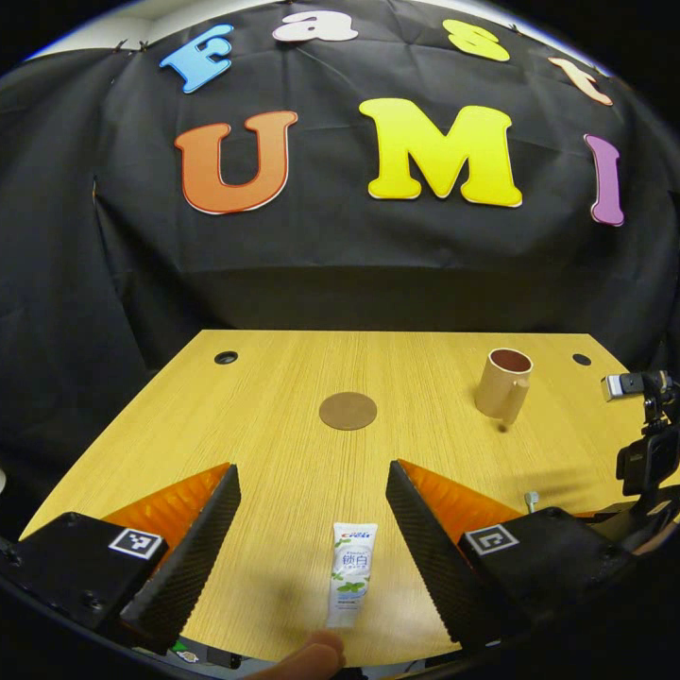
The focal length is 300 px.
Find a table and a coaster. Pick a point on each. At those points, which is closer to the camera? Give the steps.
Table: pixel (281, 378), depth ~ 49.3 cm
Coaster: pixel (348, 411), depth ~ 40.8 cm
Comparison: 40.8 < 49.3
Closer to the camera: coaster
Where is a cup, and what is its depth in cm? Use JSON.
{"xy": [503, 382], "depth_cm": 32.9}
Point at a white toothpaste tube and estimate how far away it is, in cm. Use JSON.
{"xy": [352, 574], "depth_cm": 19.3}
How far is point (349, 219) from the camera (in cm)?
53.0
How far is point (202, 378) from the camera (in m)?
0.505
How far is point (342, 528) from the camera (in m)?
0.246
